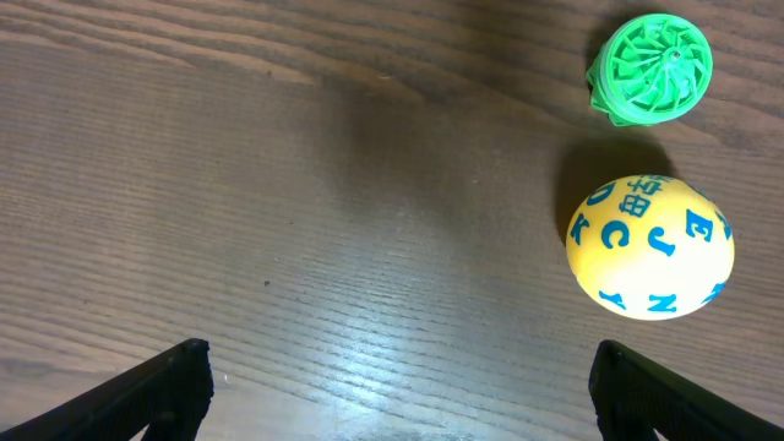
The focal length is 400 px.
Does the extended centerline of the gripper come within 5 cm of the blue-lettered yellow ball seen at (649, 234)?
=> No.
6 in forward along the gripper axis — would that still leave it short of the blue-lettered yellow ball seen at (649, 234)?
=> No.
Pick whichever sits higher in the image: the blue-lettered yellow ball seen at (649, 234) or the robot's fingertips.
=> The blue-lettered yellow ball seen at (649, 234).
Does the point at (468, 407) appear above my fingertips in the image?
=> No.
